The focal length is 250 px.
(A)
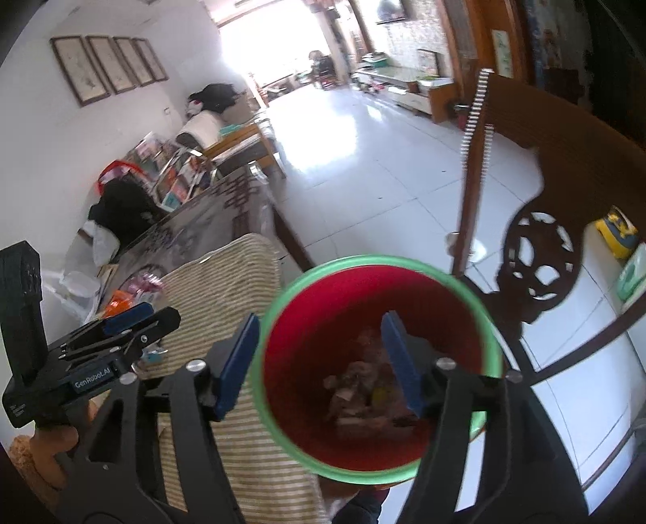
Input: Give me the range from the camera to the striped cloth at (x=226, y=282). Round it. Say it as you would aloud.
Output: forty-two centimetres
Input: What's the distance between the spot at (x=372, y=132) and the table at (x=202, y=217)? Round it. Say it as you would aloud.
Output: two hundred thirteen centimetres
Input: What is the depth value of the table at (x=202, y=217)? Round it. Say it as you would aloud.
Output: sixty-three centimetres
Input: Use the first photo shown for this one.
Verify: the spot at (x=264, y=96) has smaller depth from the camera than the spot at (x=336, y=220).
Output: nope
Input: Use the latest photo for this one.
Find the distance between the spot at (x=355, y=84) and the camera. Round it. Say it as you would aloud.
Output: three hundred forty centimetres
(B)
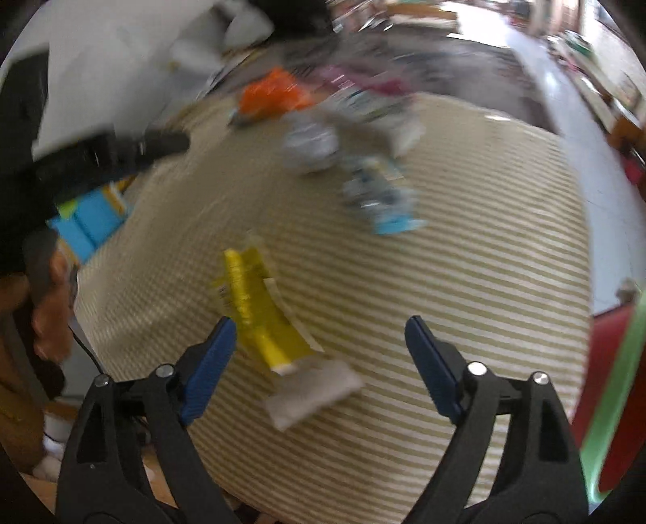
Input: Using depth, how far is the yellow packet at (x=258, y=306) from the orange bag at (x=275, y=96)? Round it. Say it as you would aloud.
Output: twenty-nine centimetres
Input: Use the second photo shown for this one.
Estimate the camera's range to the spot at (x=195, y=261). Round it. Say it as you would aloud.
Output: twenty-six centimetres
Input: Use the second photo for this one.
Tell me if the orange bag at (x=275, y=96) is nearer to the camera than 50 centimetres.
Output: yep
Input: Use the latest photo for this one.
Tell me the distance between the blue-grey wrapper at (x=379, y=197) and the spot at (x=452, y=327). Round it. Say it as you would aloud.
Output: twelve centimetres
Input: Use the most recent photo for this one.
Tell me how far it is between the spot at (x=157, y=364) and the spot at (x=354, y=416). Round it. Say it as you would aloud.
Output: twenty-two centimetres
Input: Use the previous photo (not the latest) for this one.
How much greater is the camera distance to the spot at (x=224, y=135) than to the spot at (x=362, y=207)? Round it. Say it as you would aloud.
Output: seventy-eight centimetres
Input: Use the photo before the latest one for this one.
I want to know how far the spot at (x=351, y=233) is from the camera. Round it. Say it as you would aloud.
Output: one hundred forty-five centimetres
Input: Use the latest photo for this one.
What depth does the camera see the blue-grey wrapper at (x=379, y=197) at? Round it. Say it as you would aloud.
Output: nineteen centimetres
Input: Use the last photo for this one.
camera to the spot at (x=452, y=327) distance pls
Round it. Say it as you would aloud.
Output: seventeen centimetres
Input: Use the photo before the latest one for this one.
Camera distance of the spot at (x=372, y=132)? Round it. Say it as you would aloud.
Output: two hundred twenty-four centimetres
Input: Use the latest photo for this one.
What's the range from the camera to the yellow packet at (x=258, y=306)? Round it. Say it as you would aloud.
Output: seventeen centimetres
